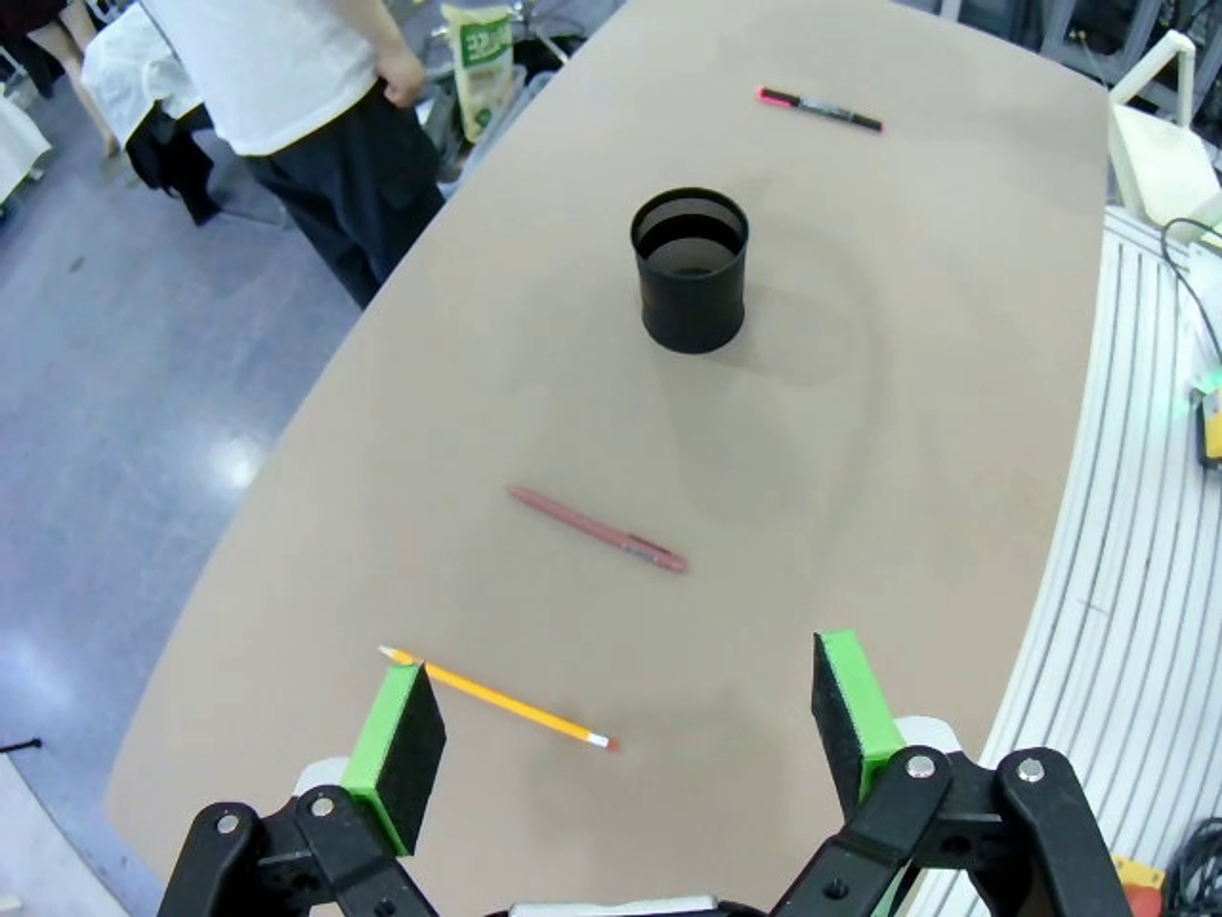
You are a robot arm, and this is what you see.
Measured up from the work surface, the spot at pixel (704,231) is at 65 millimeters.
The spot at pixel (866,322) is 0 millimeters above the work surface.
